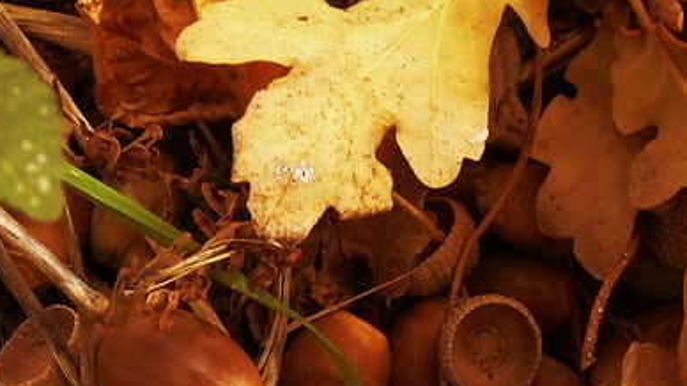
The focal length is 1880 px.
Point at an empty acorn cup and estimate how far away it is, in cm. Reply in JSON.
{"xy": [491, 347], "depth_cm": 29.1}
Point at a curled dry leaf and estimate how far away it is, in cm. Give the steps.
Pixel: (576, 163)
Opposite edges: (594, 275), (602, 23)
Apparent size = √((602 - 594)² + (275 - 23)²) = 252 px
Physical size ≈ 3.7 cm
Depth = focal length × physical size / apparent size = 1880 × 3.7 / 252 = 27.6 cm
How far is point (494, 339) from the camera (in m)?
0.292
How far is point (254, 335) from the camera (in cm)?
28.2
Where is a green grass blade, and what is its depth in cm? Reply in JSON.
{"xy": [248, 291], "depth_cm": 26.7}
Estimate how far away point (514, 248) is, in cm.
29.3
